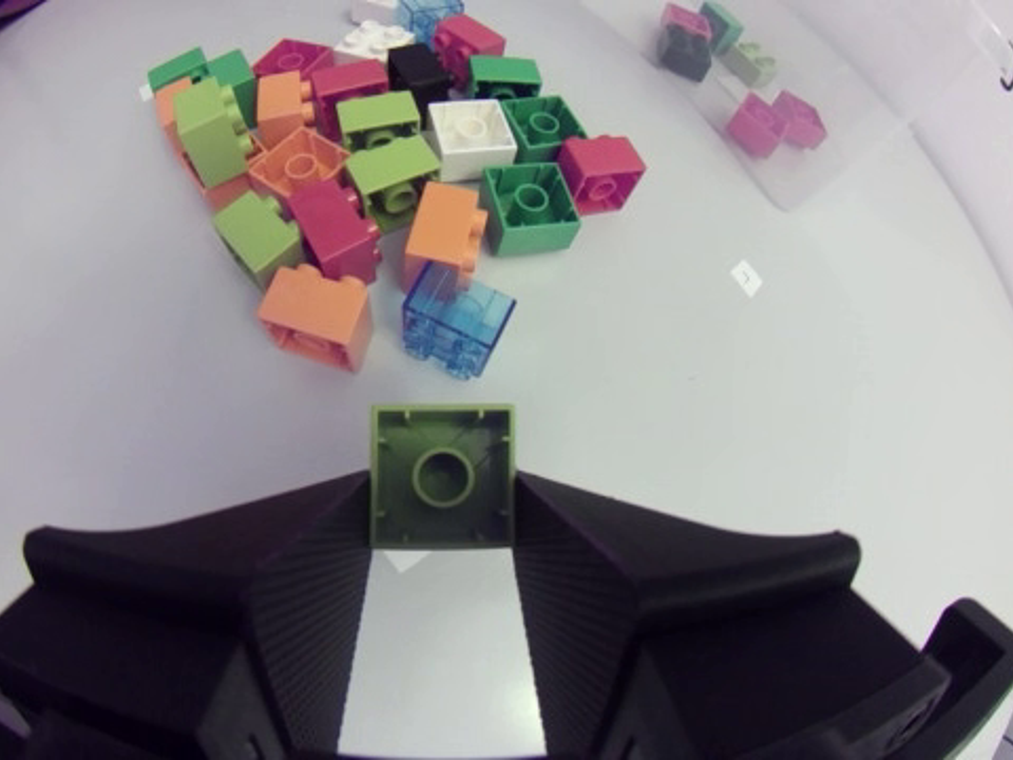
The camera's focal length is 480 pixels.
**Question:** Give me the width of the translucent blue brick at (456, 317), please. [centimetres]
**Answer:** 3.1 cm

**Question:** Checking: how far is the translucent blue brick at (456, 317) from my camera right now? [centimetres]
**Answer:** 14.7 cm

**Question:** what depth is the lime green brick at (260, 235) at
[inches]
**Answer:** 5.9 in

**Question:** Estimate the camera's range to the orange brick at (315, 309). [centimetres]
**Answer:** 14.4 cm

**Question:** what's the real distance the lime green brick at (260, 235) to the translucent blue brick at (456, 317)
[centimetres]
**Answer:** 7.3 cm

